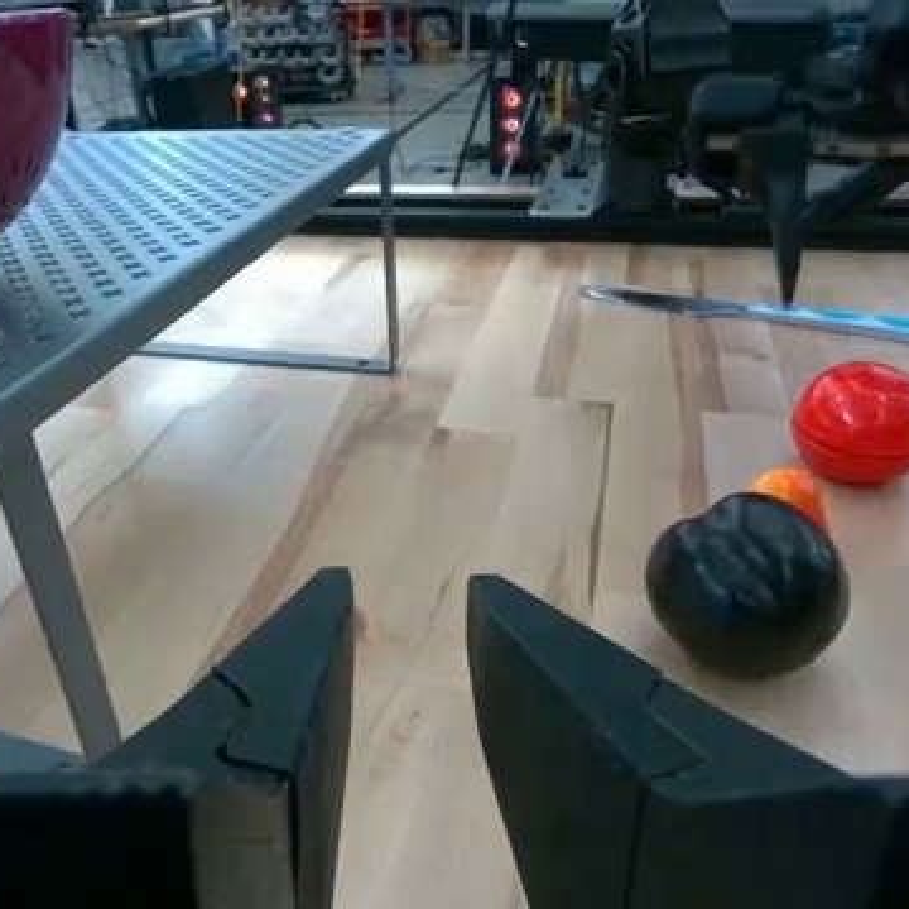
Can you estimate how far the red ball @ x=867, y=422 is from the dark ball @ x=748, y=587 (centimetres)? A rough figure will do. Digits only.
15
